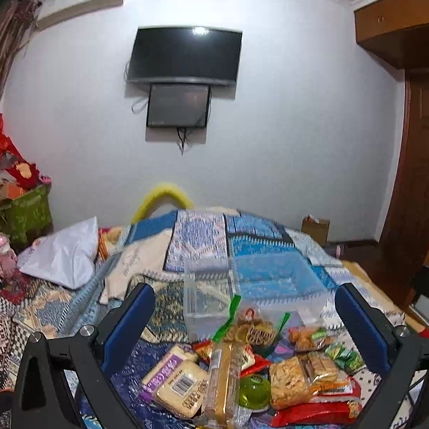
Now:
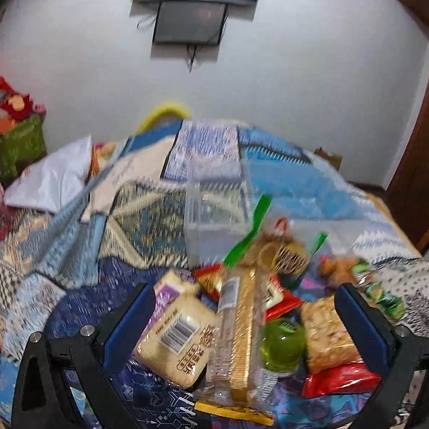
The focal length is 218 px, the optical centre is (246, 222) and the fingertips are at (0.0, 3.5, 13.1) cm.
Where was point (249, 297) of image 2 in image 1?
[227, 361]
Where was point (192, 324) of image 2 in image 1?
[192, 379]
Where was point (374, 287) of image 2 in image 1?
[334, 347]
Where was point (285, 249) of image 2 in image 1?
[254, 328]
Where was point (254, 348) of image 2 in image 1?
[230, 391]
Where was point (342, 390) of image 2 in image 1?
[303, 421]
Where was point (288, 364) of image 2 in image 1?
[258, 404]
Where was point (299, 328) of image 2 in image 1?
[264, 380]
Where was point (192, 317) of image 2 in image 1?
[192, 374]
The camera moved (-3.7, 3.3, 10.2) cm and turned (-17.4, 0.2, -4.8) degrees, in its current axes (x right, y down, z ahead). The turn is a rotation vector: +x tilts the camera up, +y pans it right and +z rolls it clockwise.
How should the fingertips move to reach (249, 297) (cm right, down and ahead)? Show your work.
Match in image 1: (227, 361)
Lens distortion: too large to triangulate
Depth ~ 16.9 cm
Right of the camera ~ 0.3 cm
Down from the camera ~ 6.1 cm
Offset = (right, down, depth) - fingertips = (0.3, 6.1, 16.9) - (0.0, 3.5, 13.1) = (0.3, 2.6, 3.8) cm
Would the fingertips close on that exact spot? no
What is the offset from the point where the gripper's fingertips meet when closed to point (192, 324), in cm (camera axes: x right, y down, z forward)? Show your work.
Match in image 1: (192, 379)
Lens distortion: too large to triangulate
Depth ~ 16.4 cm
Right of the camera ~ -4.5 cm
Down from the camera ~ 8.5 cm
Offset = (right, down, depth) - fingertips = (-4.5, 8.5, 16.4) - (0.0, 3.5, 13.1) = (-4.5, 5.0, 3.3) cm
Would the fingertips close on that exact spot? no
